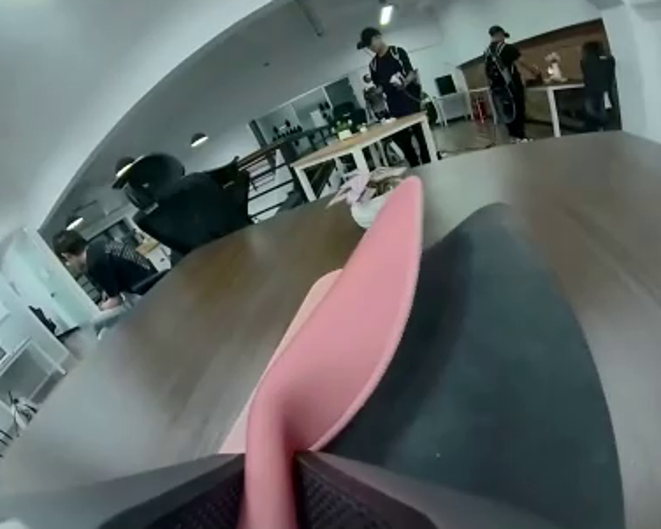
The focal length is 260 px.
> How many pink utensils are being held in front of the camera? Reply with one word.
One
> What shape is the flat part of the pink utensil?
It is a broad, elongated leaf shape that narrows toward the tip.
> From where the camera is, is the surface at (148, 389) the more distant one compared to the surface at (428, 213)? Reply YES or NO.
NO
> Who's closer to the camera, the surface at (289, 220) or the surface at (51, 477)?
The surface at (51, 477)
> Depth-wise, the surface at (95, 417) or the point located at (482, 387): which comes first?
The point located at (482, 387)
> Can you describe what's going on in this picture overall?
A pink utensil with a broad, pointed blade is held up close to the camera, above a brown table with a dark mat on it. Behind it is a bright office-like room with tables, a black chair and several people, some of them wearing dark caps. The view is curved and tilted, as if through a wide-angle lens.
